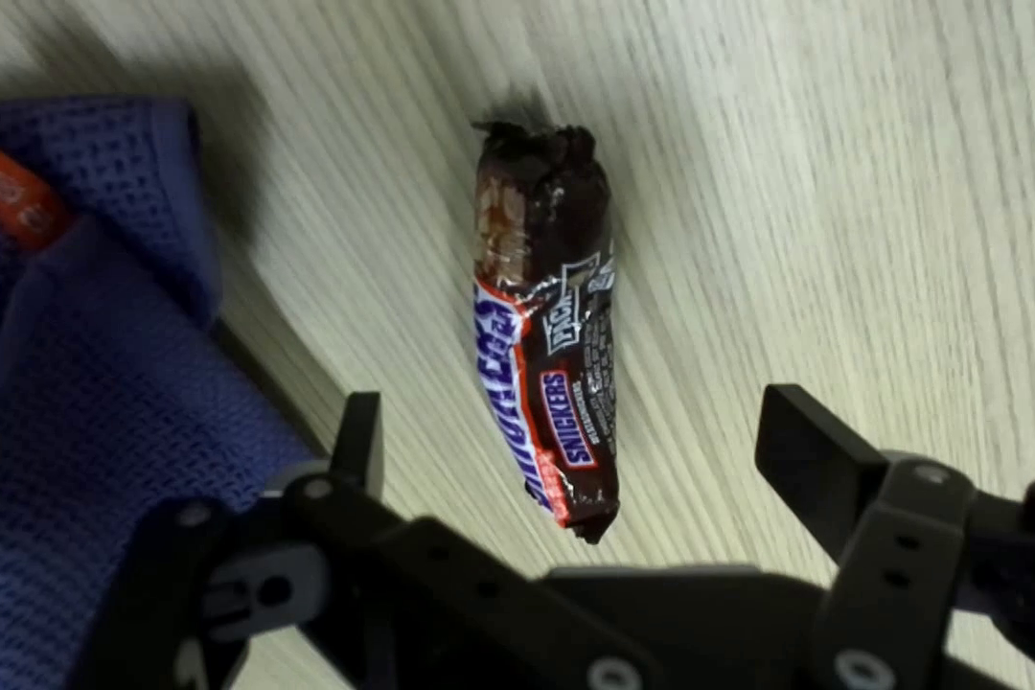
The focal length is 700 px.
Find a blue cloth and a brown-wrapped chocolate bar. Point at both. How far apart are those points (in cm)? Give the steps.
Blue cloth: pixel (38, 403), depth ≈ 15.7 cm
Brown-wrapped chocolate bar: pixel (541, 180), depth ≈ 15.6 cm
Offset across the image ≈ 12.3 cm
Depth offset = 15.7 - 15.6 = 0.1 cm
Distance = sqrt(offset across the image^2 + depth offset^2) = sqrt(12.3^2 + 0.1^2) = 12.3 cm
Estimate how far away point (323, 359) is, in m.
0.21
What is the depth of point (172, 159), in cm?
15.5
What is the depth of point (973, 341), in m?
0.21
